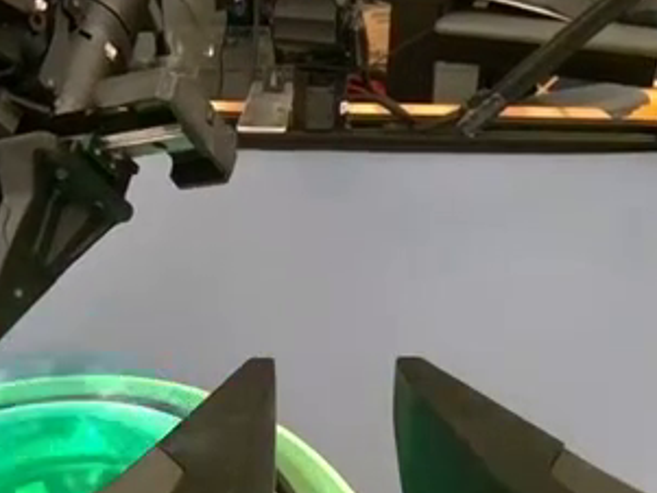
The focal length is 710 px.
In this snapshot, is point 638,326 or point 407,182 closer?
point 638,326

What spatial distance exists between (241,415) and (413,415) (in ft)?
0.081

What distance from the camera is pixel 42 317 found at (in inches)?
16.81

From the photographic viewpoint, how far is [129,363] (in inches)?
15.44

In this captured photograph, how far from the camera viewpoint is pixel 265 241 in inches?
20.78

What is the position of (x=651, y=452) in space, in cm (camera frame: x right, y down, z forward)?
(15.6, 10.0, 35.4)

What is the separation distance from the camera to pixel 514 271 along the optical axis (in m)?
0.504

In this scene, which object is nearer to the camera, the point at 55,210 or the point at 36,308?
the point at 55,210

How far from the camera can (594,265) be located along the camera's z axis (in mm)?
519

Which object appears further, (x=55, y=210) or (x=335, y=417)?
(x=335, y=417)

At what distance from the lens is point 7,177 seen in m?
0.261

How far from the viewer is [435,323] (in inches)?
17.38

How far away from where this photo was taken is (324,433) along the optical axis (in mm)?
353

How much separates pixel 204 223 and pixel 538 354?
0.267m

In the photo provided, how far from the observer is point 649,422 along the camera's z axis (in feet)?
1.225

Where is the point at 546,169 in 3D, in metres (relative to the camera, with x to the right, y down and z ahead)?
(0.199, -0.071, 0.673)

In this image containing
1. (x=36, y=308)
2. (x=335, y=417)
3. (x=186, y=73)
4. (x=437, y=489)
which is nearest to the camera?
(x=437, y=489)

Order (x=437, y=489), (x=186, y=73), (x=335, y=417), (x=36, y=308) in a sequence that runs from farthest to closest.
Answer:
(x=36, y=308)
(x=335, y=417)
(x=186, y=73)
(x=437, y=489)

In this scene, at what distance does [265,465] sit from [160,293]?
15.31 inches

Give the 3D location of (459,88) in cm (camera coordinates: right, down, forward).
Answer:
(18.4, -22.5, 103.5)

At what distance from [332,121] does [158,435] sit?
0.479 meters

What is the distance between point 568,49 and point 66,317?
0.528 metres

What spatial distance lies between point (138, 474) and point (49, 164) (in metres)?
0.223
